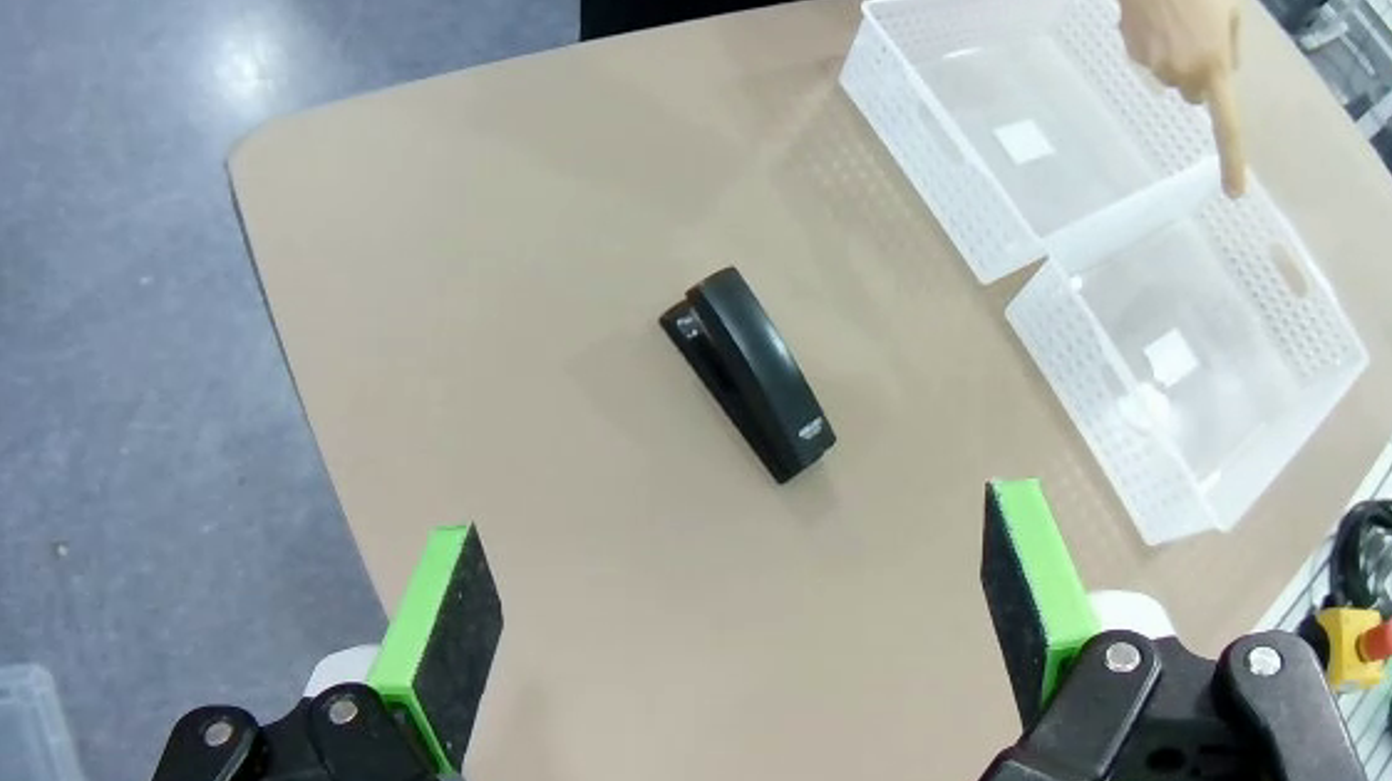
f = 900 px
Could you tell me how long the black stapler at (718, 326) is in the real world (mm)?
112
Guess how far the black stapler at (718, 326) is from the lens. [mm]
470
